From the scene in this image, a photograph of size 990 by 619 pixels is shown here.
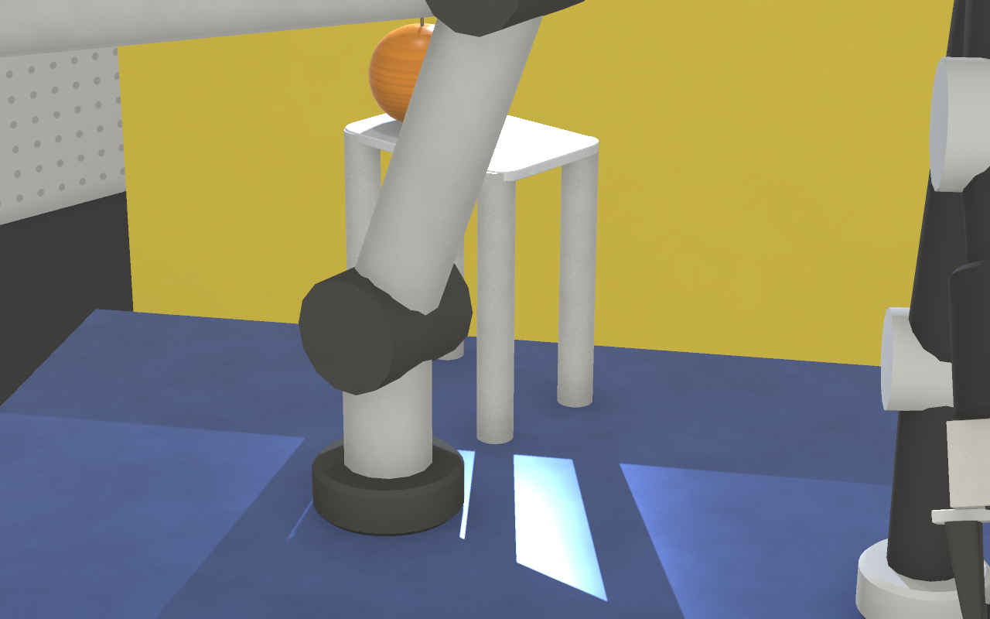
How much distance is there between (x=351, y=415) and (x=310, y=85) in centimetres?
50.4

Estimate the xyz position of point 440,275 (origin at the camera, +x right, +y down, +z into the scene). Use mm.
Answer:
(-36, -23, 1403)

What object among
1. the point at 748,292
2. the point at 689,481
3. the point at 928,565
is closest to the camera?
the point at 928,565

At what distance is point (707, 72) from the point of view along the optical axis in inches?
71.10

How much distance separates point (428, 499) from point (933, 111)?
0.540m

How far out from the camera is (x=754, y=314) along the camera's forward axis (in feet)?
6.158

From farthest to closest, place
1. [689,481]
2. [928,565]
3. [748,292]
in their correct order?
1. [748,292]
2. [689,481]
3. [928,565]

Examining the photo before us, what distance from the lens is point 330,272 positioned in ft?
6.349

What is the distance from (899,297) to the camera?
184.7 cm

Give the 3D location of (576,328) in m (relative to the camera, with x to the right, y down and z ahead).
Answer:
(0.063, 0.015, 1.636)

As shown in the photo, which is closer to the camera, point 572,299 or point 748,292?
point 572,299

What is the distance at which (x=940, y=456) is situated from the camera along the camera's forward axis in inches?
51.03

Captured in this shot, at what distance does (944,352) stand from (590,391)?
445 millimetres

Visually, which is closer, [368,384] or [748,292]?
[368,384]

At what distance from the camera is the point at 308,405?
166.0 cm

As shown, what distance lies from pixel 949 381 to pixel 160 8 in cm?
53.9

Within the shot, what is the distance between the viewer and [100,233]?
4.372 meters

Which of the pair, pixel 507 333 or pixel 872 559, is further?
pixel 507 333

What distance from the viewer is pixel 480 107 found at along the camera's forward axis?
1.323 metres

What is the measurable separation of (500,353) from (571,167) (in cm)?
15.1

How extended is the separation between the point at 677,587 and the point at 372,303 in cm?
27.4

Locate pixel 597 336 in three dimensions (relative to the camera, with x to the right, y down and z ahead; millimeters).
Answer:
(93, 25, 1911)

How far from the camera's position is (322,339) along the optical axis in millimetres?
1430
